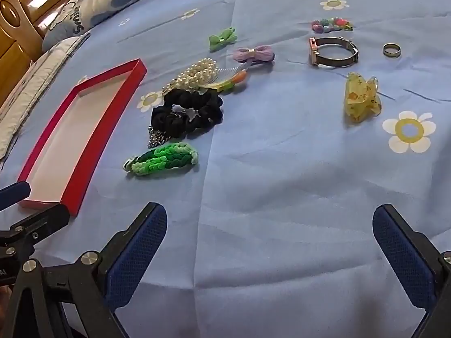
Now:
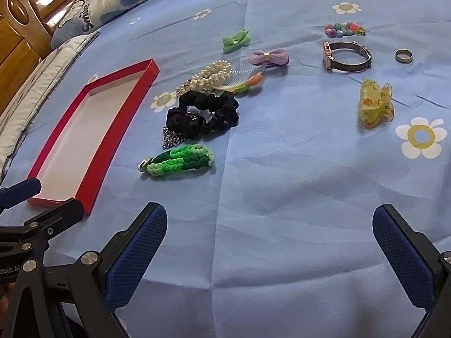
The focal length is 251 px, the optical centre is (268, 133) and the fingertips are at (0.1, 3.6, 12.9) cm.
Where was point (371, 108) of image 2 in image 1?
[356, 102]
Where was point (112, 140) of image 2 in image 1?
[98, 140]
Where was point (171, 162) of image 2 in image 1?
[154, 160]
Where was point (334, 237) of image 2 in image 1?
[319, 237]
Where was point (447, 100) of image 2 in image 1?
[436, 93]
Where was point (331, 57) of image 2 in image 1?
[316, 53]
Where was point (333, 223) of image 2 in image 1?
[318, 222]
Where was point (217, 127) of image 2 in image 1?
[201, 125]
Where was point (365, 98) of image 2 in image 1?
[350, 92]
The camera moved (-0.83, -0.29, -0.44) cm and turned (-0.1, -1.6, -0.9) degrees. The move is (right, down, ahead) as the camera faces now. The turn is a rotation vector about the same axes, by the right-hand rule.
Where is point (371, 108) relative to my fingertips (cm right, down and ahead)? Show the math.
Match in image 1: (356, 102)
Lens distortion: small
Without the rotation = (356, 102) rotated by (0.1, 1.6, 0.9) degrees = (364, 103)
Parallax in x = 364 − 371 = -7 px, too small to triangulate
Depth ≈ 20.4 cm
Right of the camera ≈ 8.9 cm
Down from the camera ≈ -2.2 cm
From the fingertips = (right, down, depth) − fingertips = (8.9, -2.2, 20.4) − (0.1, 3.6, 12.9) = (8.8, -5.8, 7.5) cm
Between the fingers? no
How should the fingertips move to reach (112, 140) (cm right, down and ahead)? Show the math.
Match in image 1: (98, 140)
Lens distortion: too large to triangulate
Depth ≈ 28.5 cm
Right of the camera ≈ -20.6 cm
Down from the camera ≈ 0.9 cm
From the fingertips = (right, down, depth) − fingertips = (-20.6, 0.9, 28.5) − (0.1, 3.6, 12.9) = (-20.7, -2.7, 15.6) cm
Between the fingers? no
